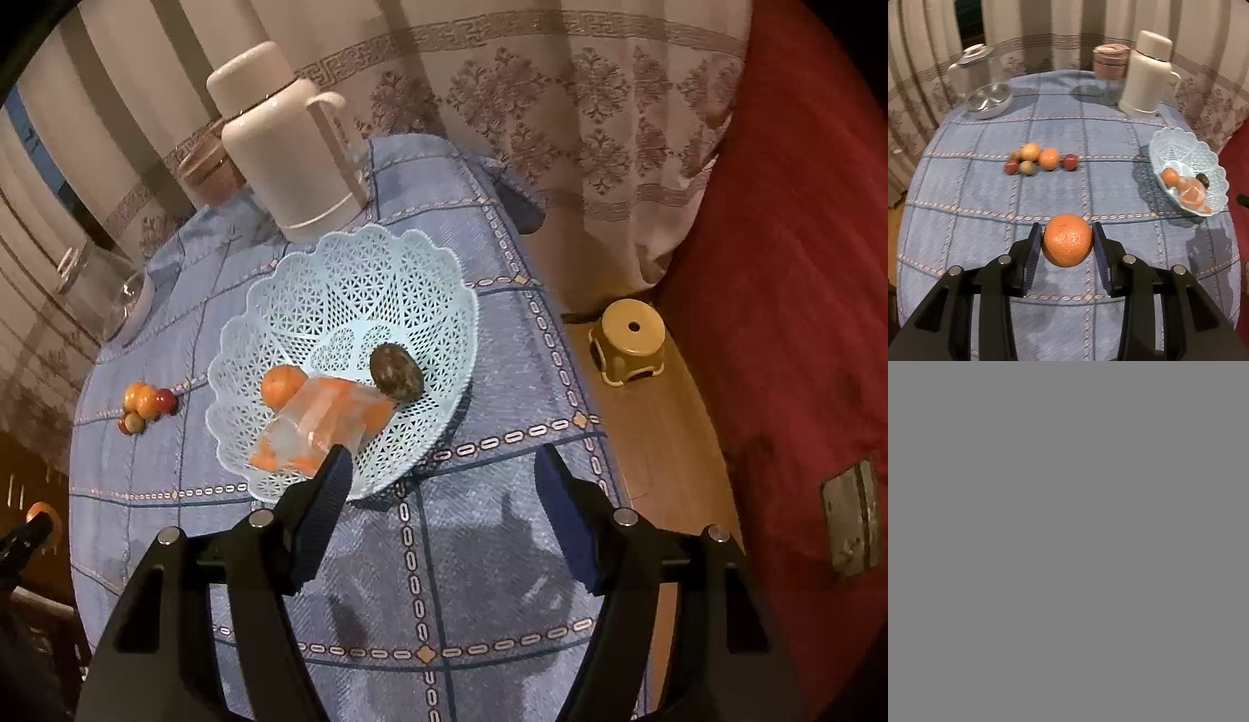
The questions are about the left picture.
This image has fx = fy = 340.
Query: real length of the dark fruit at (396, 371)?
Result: Approximately 4.5 centimeters
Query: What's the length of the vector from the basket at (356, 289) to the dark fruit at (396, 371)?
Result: Approximately 10.3 centimeters
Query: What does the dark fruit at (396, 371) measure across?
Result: Approximately 3.1 centimeters
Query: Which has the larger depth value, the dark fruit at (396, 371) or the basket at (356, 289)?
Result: The basket
